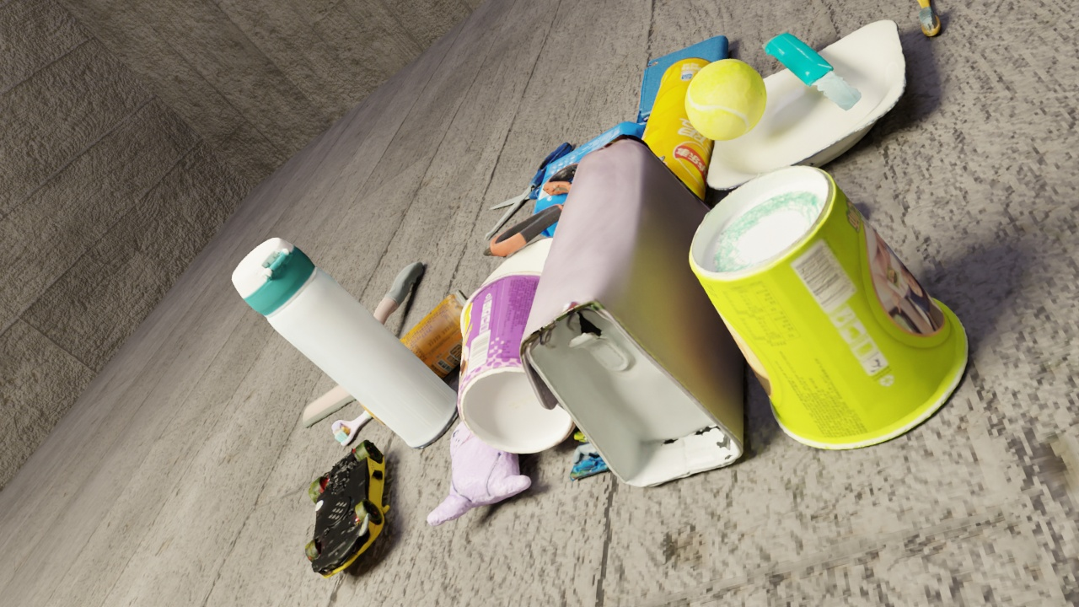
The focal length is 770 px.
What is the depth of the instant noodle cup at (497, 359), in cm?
56.9
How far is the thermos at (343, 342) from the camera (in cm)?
68.3
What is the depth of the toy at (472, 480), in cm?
58.9
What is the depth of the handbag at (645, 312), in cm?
50.2
